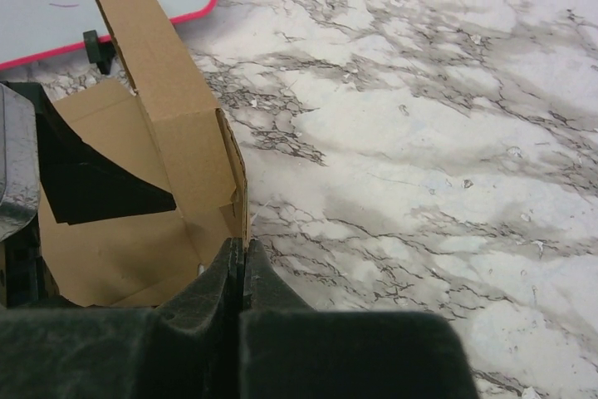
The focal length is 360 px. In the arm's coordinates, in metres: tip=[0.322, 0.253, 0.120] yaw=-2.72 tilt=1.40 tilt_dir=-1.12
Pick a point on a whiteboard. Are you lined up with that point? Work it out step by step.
Whiteboard: pixel (12, 32)
Going straight down, the gripper lands at: (277, 308)
Gap right in the picture: about -0.258 m
Gap up in the picture: about 0.272 m
Picture right, in the arm's axes = (cos(yaw), sin(yaw)) = (cos(-2.72), sin(-2.72)) = (-0.912, -0.409)
Picture up, in the arm's axes = (-sin(yaw), cos(yaw)) = (0.409, -0.912)
Move = gap right * picture right + gap up * picture up = -0.258 * (-0.912, -0.409) + 0.272 * (0.409, -0.912) = (0.347, -0.143) m
New position = tip + move = (0.322, 0.253) + (0.347, -0.143) = (0.669, 0.110) m
Distance to move = sqrt(0.347^2 + (-0.143)^2) = 0.375 m
Lined up (within 0.02 m)? 0.375 >= 0.02, so no
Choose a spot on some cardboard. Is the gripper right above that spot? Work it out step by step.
Cardboard: pixel (124, 261)
Going straight down, the gripper lands at: (277, 308)
Gap right in the picture: about -0.113 m
Gap up in the picture: about 0.037 m
Picture right, in the arm's axes = (cos(yaw), sin(yaw)) = (cos(-2.72), sin(-2.72)) = (-0.912, -0.409)
Picture up, in the arm's axes = (-sin(yaw), cos(yaw)) = (0.409, -0.912)
Move = gap right * picture right + gap up * picture up = -0.113 * (-0.912, -0.409) + 0.037 * (0.409, -0.912) = (0.118, 0.012) m
New position = tip + move = (0.322, 0.253) + (0.118, 0.012) = (0.440, 0.265) m
Distance to move = sqrt(0.118^2 + 0.012^2) = 0.119 m
Lined up (within 0.02 m)? 0.119 >= 0.02, so no
